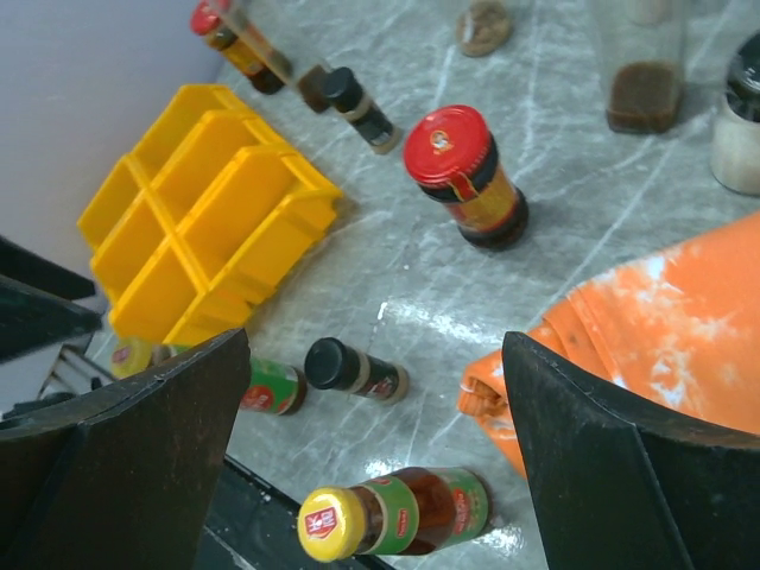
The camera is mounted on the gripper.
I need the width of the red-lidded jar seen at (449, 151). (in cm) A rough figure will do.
Around 6 centimetres across.
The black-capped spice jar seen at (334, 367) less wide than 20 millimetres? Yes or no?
no
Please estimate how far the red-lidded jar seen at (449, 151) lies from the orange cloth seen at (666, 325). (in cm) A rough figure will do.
Just about 19 centimetres.
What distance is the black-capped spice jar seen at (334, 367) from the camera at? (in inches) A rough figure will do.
It's 14 inches away.
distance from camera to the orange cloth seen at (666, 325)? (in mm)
315 millimetres.
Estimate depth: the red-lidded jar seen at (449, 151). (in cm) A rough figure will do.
The red-lidded jar seen at (449, 151) sits about 33 centimetres away.
